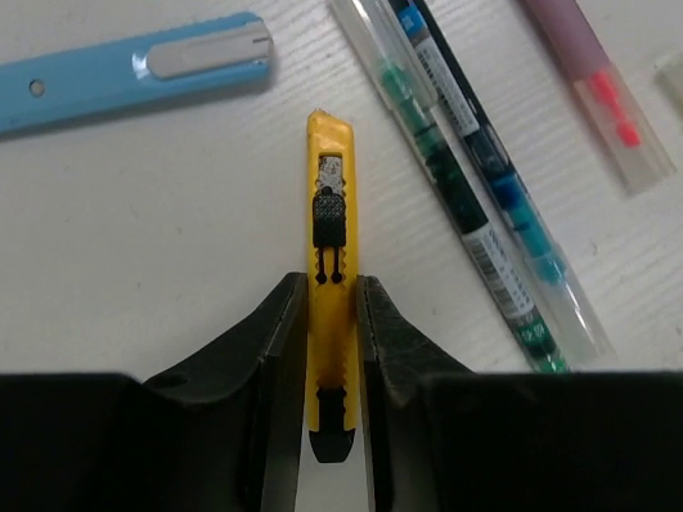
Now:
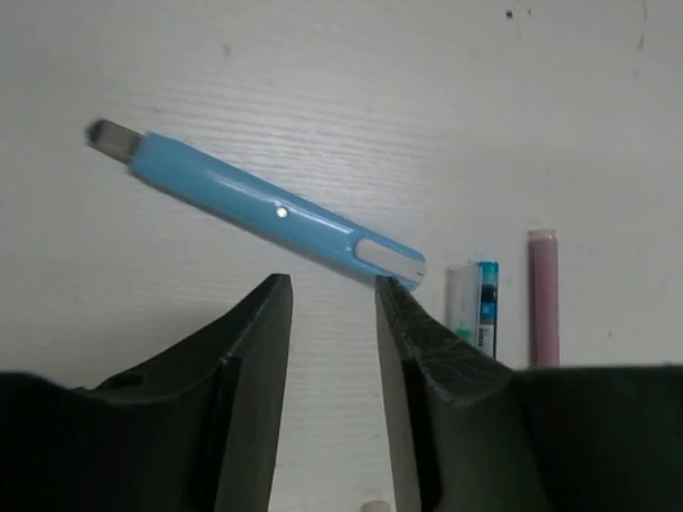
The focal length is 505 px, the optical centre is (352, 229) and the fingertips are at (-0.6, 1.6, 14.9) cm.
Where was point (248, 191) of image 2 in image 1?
out of view
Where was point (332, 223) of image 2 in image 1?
[102, 57]
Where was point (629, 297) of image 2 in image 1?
out of view
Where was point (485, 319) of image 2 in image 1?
[415, 36]
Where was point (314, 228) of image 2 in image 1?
[84, 78]
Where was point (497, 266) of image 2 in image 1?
out of view
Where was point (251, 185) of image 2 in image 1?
out of view
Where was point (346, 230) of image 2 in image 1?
[126, 53]
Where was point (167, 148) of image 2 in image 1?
out of view
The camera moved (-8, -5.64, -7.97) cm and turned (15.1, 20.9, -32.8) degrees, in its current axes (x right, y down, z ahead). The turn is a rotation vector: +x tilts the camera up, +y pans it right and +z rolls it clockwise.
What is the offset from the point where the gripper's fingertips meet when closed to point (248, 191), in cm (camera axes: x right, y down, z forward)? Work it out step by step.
Match in image 1: out of view, so can't triangulate
Depth ~ 19.2 cm
Right of the camera = (x - centre x) * depth / focal length = (248 - 352) * 19.2 / 505 = -4.0 cm
Down from the camera = (y - centre y) * depth / focal length = (191 - 229) * 19.2 / 505 = -1.4 cm
From the fingertips = (right, down, depth) - fingertips = (-4.0, -1.4, 19.2) - (-0.6, 1.6, 14.9) = (-3.4, -3.0, 4.3) cm
If I closed now, would that point be between the fingertips? no
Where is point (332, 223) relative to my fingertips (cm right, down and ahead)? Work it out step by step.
Match in image 1: (102, 57)
Lens distortion: small
Without the rotation = (102, 57) rotated by (-15.1, -20.9, 32.8) degrees = (-5, -7)
Disparity in x = -5 - 332 = -337 px
Pixels from centre = -5 - 352 = -357 px
Depth = (focal length * move right - pixels from centre * move ahead) / disparity = (505 * (-8) - (-357) * (-7.97)) / (-337) = (-4040 - 2845.29) / (-337) = -6885.29 / (-337) = 20.4 cm
Right of the camera = (x - centre x) * depth / focal length = (332 - 352) * 20.4 / 505 = -0.8 cm
Down from the camera = (y - centre y) * depth / focal length = (223 - 229) * 20.4 / 505 = -0.2 cm
From the fingertips = (right, down, depth) - fingertips = (-0.8, -0.2, 20.4) - (-0.6, 1.6, 14.9) = (-0.2, -1.8, 5.5) cm
If I closed now, would that point be between the fingertips? no
